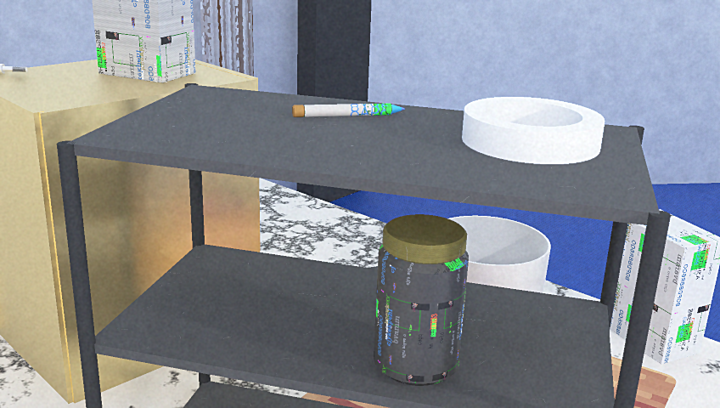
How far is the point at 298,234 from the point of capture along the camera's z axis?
4.333ft

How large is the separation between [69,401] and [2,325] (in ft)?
0.583

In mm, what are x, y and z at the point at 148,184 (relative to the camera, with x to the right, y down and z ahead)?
(-231, -22, 853)

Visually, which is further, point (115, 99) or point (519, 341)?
point (115, 99)

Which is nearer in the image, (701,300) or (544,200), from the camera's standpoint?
(544,200)

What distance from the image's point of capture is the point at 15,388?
2.922 feet

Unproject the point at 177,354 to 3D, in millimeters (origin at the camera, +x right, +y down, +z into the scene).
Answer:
(-148, 122, 635)

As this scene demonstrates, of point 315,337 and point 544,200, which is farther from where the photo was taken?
point 315,337

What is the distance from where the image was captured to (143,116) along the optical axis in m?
0.659

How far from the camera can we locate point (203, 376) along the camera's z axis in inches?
35.06

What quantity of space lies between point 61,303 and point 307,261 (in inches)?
10.42

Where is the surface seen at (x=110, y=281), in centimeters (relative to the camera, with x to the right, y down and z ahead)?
(-27.2, 8.5, 85.6)

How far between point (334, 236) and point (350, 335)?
647 millimetres

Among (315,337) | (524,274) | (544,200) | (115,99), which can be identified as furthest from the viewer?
(524,274)

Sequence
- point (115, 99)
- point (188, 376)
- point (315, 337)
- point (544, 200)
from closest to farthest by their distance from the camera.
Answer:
point (544, 200)
point (315, 337)
point (115, 99)
point (188, 376)

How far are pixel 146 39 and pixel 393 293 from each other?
0.462 meters

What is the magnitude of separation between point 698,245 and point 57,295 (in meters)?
0.729

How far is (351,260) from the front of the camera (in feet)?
4.043

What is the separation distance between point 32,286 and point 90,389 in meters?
0.255

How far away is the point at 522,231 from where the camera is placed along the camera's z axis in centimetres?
114.4

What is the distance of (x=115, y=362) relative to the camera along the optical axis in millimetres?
890

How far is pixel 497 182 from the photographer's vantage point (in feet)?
1.758

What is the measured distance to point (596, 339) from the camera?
2.230 ft
